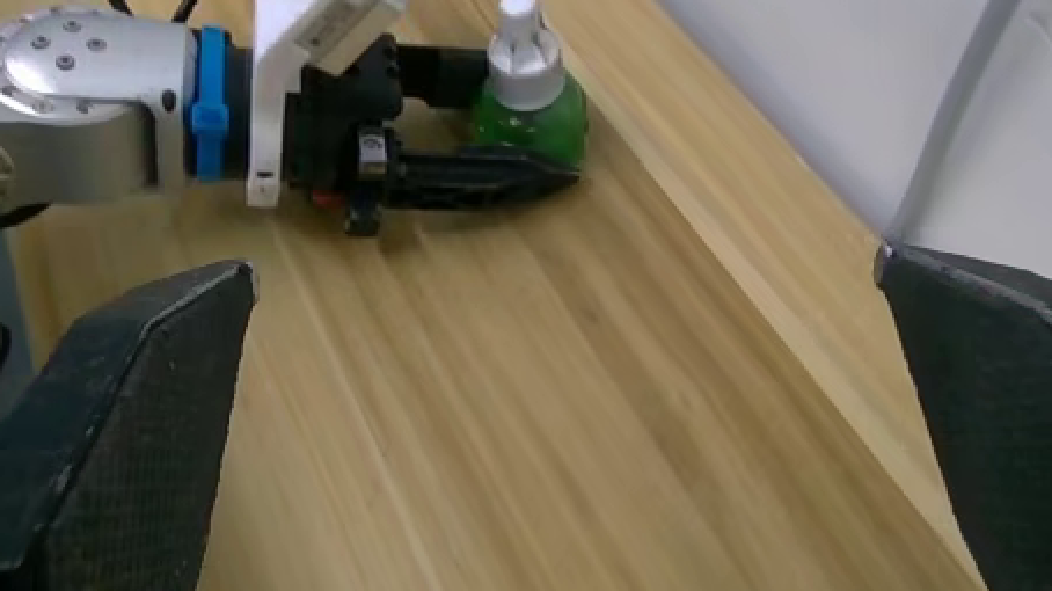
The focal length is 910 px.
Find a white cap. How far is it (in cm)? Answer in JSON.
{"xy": [527, 73], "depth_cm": 34.6}
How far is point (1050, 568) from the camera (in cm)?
7.4
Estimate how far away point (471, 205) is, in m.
0.354
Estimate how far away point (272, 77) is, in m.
0.310
